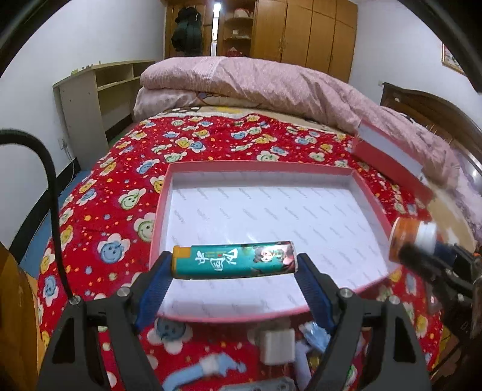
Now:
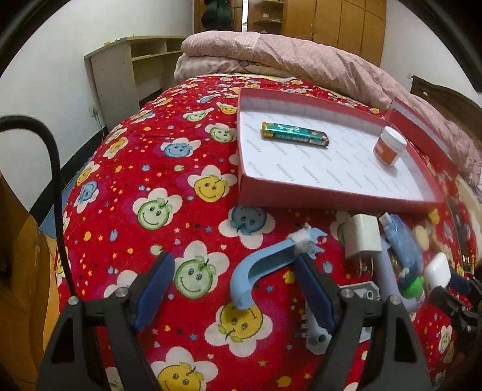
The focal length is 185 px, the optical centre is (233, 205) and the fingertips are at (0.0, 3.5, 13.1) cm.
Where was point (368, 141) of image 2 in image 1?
[321, 200]
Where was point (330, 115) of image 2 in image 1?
[274, 176]
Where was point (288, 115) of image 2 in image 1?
[223, 186]
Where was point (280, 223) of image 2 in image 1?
[196, 335]
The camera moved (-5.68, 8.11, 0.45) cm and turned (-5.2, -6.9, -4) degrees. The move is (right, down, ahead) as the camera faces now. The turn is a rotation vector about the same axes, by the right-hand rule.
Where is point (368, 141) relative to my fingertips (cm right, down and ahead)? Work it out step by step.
Match in image 1: (321, 200)
Lens distortion: too large to triangulate
Depth by eye ~ 21.5 cm
Right of the camera ~ 20.8 cm
Down from the camera ~ -9.9 cm
From the fingertips = (right, down, depth) - fingertips = (20.8, -9.9, 21.5) - (0.0, 3.5, 13.1) = (20.8, -13.4, 8.4) cm
Between the fingers? no
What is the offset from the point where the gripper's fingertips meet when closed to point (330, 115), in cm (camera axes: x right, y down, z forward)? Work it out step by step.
Match in image 1: (274, 176)
Lens distortion: too large to triangulate
Depth by eye ~ 22.6 cm
Right of the camera ~ 14.6 cm
Down from the camera ~ -13.6 cm
From the fingertips = (right, down, depth) - fingertips = (14.6, -13.6, 22.6) - (0.0, 3.5, 13.1) = (14.6, -17.1, 9.5) cm
Between the fingers? no
